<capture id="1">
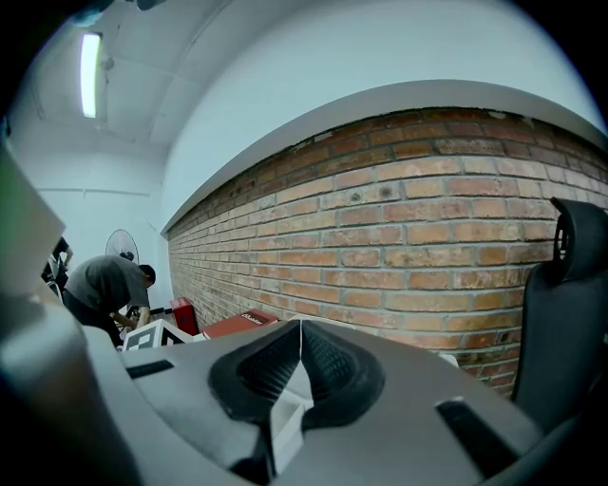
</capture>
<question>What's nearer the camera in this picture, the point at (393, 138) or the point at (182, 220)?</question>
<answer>the point at (393, 138)</answer>
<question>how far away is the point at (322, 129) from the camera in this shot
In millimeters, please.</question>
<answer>370mm, roughly.</answer>
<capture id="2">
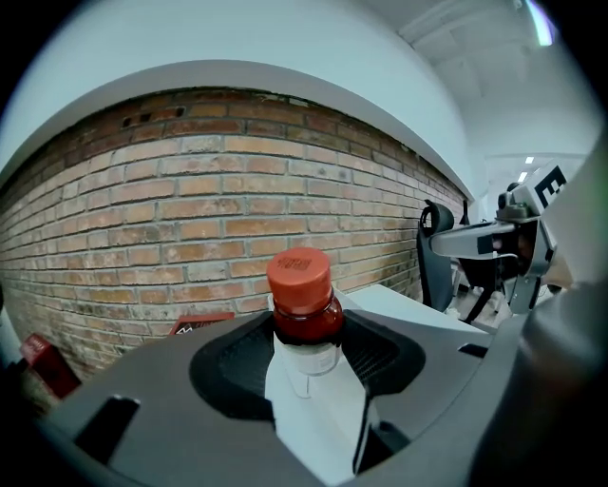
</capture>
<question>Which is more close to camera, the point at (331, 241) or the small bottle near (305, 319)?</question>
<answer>The small bottle near (305, 319) sits closer.</answer>
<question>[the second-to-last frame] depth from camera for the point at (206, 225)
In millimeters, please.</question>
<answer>Roughly 881mm.</answer>
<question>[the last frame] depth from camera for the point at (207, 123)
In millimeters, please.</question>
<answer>About 274mm from the camera.</answer>
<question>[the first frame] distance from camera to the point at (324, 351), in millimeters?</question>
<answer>The point at (324, 351) sits about 74mm away.</answer>
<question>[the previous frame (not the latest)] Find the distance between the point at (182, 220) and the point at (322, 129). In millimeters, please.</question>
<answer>That's roughly 1669mm.</answer>
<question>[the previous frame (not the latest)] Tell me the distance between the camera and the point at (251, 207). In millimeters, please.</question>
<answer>The camera is 615mm from the point at (251, 207).</answer>
